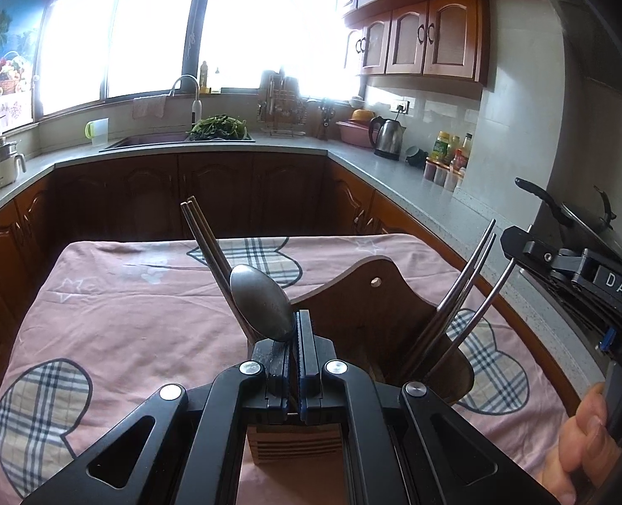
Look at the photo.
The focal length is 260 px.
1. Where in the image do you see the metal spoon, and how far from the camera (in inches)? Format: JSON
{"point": [261, 302], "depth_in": 3.4}
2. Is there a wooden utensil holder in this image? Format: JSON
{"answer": true}
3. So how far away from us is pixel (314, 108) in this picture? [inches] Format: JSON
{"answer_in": 56.0}
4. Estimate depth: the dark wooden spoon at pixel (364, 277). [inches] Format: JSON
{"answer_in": null}
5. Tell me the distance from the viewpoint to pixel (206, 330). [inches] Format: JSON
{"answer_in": 11.3}
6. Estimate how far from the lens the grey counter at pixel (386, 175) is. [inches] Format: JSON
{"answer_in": 36.7}
